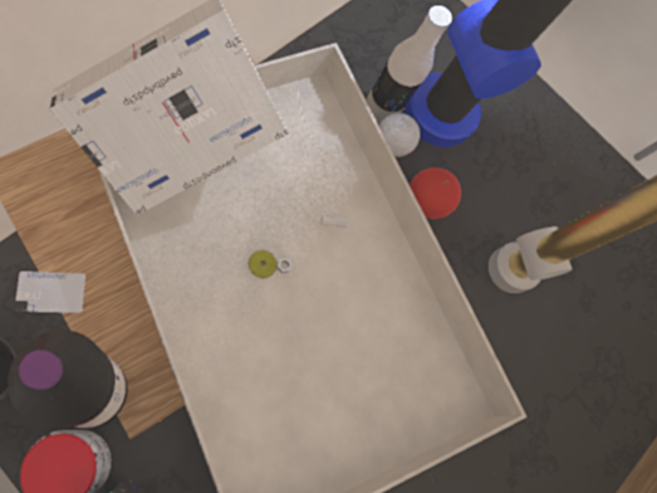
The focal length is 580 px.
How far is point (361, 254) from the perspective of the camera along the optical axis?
881mm

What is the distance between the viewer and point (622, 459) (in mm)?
890

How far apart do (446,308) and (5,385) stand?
610mm

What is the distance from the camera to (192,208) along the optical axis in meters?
0.838

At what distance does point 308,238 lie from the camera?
2.848 ft

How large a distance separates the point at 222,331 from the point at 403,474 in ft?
0.973

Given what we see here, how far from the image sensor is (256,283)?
82.8 cm

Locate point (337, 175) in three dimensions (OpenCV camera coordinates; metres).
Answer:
(0.013, -0.111, 0.911)

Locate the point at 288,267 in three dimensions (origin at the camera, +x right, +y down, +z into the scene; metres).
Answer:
(-0.059, 0.030, 0.844)

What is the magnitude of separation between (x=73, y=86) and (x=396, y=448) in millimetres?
624

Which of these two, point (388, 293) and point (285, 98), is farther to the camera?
point (285, 98)

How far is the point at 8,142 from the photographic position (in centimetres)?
165.1

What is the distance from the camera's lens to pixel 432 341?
0.868 metres

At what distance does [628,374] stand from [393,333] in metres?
0.376

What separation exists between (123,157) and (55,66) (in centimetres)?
130.7

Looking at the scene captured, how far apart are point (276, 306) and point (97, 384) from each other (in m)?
0.341

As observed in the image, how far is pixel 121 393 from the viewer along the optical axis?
66.7cm

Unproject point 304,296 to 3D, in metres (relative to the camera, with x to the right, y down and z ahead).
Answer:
(-0.036, 0.072, 0.840)

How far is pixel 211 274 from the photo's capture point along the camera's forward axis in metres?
0.816
